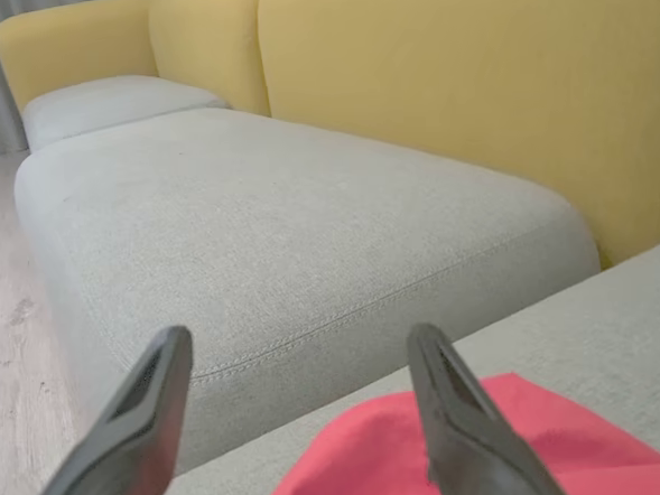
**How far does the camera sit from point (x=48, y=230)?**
about 78.8cm

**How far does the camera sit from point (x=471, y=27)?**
about 79.2cm

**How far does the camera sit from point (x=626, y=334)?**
about 34.3cm

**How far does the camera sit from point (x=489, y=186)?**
about 66.2cm

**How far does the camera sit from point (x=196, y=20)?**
about 179.7cm

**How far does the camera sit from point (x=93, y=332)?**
about 52.7cm

